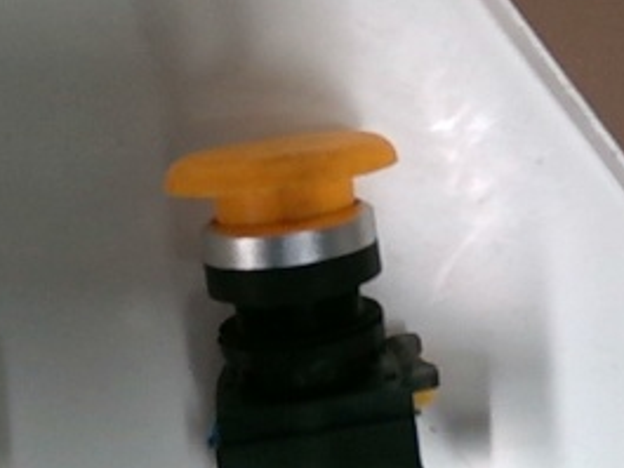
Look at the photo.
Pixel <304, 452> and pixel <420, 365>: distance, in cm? roughly 2.4 cm
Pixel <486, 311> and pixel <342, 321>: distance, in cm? roughly 3.7 cm
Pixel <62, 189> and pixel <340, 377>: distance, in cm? roughly 6.3 cm
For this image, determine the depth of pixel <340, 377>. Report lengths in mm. roughly 153 mm
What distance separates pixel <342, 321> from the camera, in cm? roughly 15.5 cm
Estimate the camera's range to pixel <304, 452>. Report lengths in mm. roughly 150 mm
